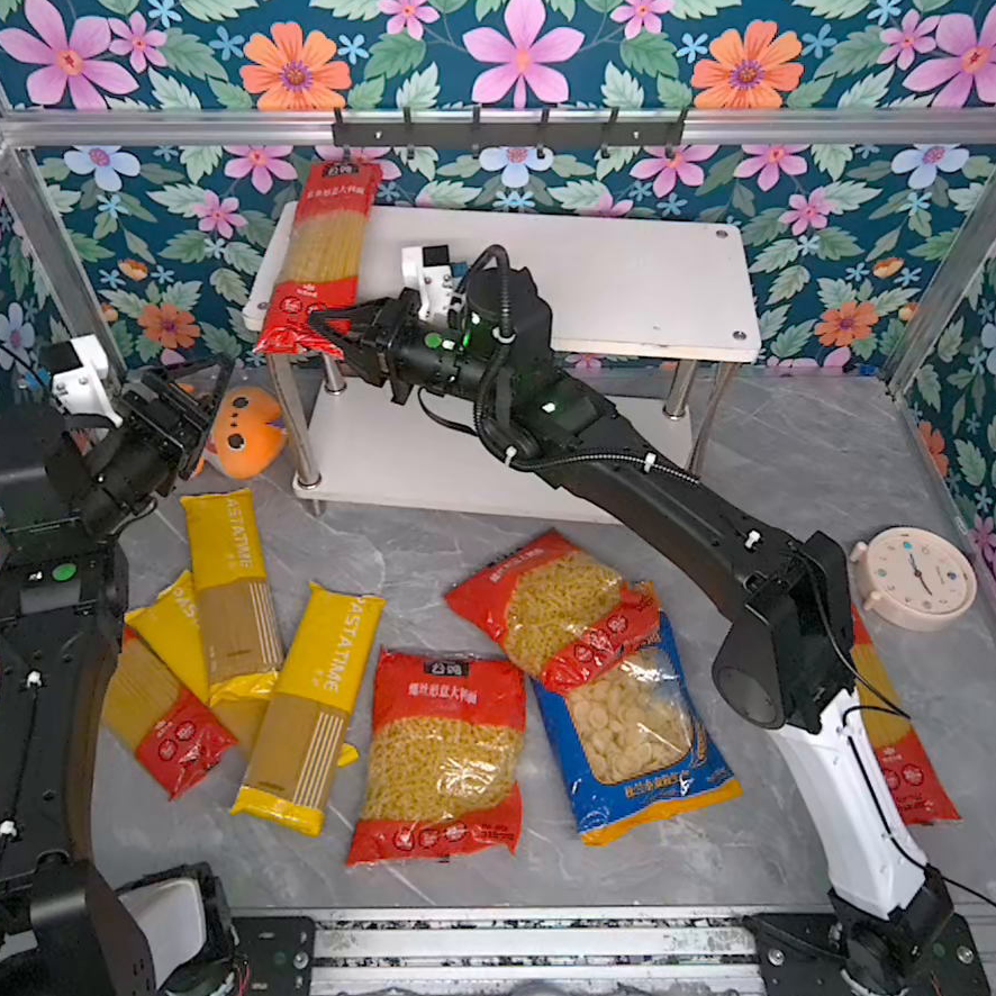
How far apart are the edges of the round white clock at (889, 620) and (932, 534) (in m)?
0.136
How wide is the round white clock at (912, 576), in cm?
14.0
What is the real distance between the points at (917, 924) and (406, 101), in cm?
92.8
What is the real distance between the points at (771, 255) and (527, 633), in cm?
62.0
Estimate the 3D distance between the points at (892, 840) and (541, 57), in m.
0.812
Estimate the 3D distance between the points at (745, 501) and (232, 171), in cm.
77.9
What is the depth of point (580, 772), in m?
0.838
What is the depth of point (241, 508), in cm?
106.2
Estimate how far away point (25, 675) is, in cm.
50.0
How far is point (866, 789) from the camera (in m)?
0.624
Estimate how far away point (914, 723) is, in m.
0.885
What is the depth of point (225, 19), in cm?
87.2
